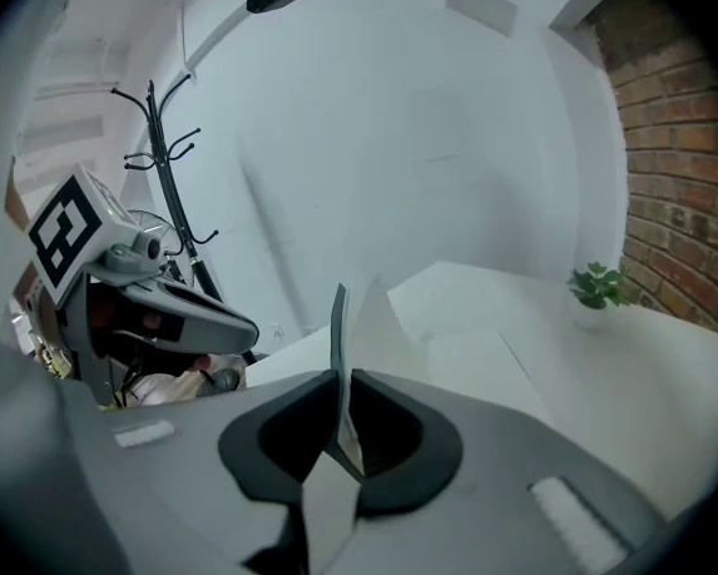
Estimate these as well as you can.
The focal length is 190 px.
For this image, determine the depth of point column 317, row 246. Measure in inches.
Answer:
30.8
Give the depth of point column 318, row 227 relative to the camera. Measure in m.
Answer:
0.741
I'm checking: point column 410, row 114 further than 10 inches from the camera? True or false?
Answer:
true
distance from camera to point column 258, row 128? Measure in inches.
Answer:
23.3
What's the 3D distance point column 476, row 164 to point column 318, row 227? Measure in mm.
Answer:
611
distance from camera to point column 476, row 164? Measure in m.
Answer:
0.480
